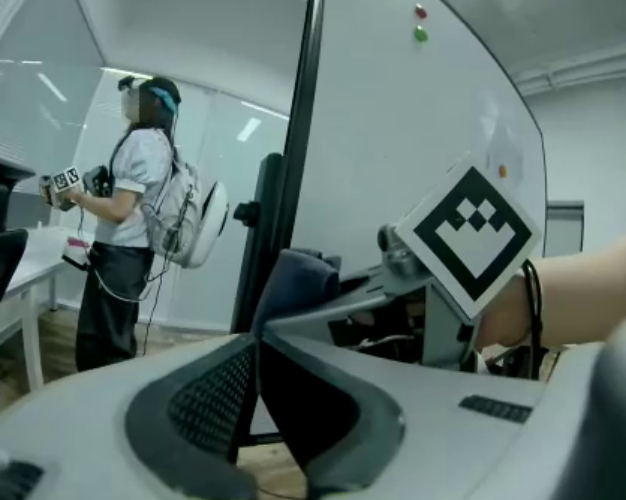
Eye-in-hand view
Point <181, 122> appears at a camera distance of 1.667 meters.
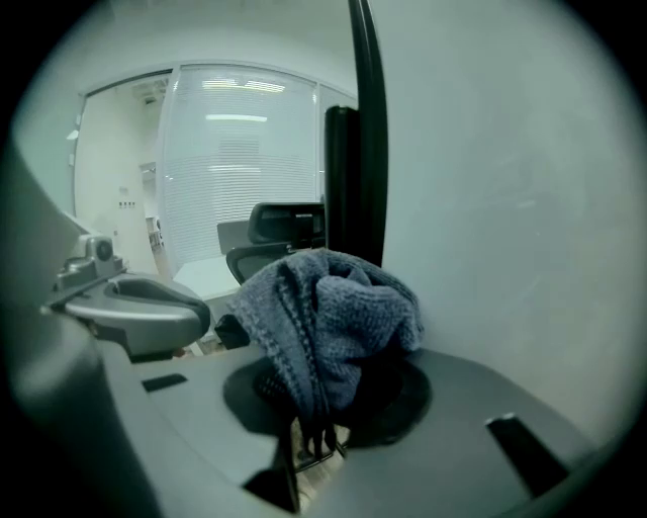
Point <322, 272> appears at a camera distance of 0.077 meters.
